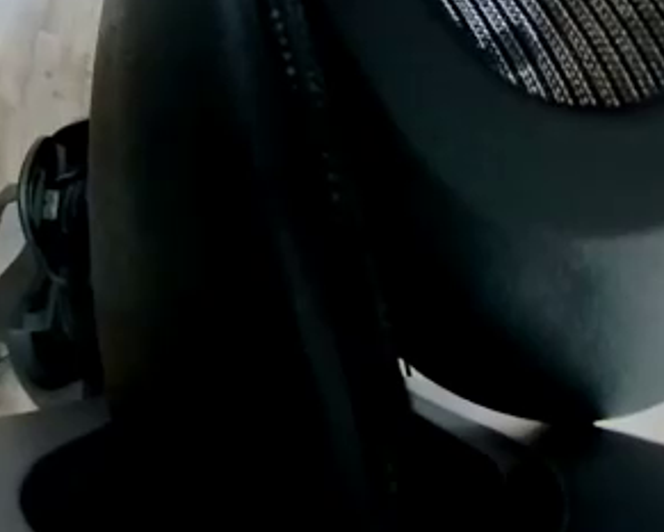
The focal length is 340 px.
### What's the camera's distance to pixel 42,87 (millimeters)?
765 mm.

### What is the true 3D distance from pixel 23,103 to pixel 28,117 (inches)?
2.0 in.

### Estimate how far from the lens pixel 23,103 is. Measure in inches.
28.2 in.

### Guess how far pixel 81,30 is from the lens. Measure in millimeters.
881 mm.

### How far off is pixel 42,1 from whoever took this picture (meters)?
0.746 m.

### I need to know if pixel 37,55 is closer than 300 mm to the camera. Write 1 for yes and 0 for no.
0

